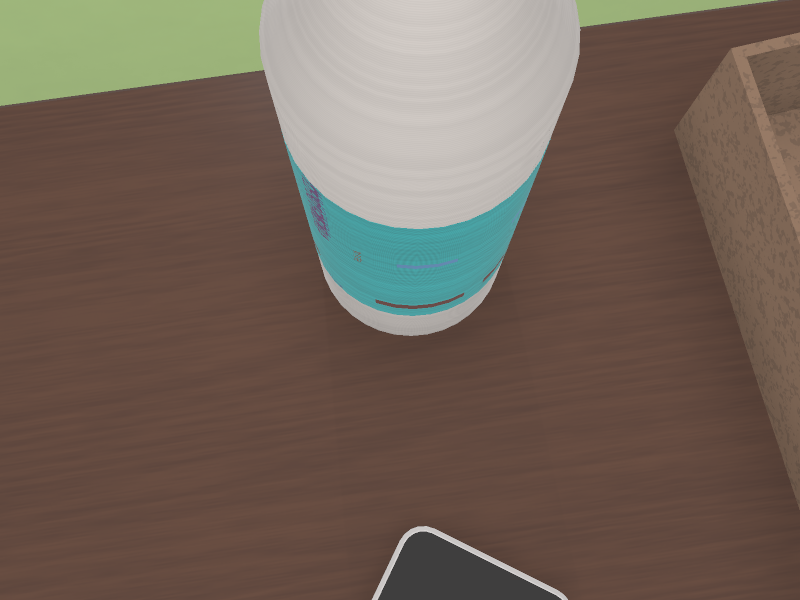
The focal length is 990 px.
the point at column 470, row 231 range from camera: 273 mm
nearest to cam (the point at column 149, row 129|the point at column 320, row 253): the point at column 320, row 253
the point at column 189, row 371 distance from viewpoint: 403 mm
